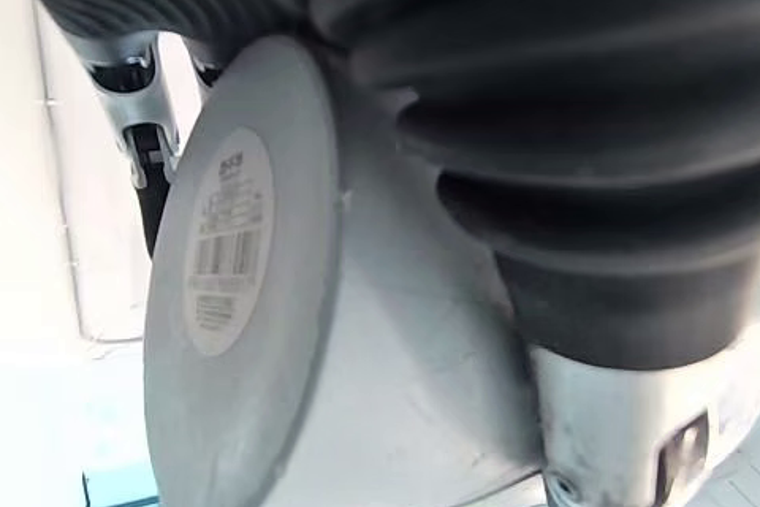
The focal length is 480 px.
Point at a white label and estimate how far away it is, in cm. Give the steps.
Pixel: (235, 205)
Edge pixels: (211, 355), (247, 130)
Apparent size = √((247 - 211)² + (355 - 130)²) = 228 px
Actual size ≈ 4.1 cm
Depth = focal length × actual size / apparent size = 480 × 4.1 / 228 = 8.6 cm
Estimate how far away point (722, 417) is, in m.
0.077
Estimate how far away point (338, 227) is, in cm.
6.5
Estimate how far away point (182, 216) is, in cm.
10.4
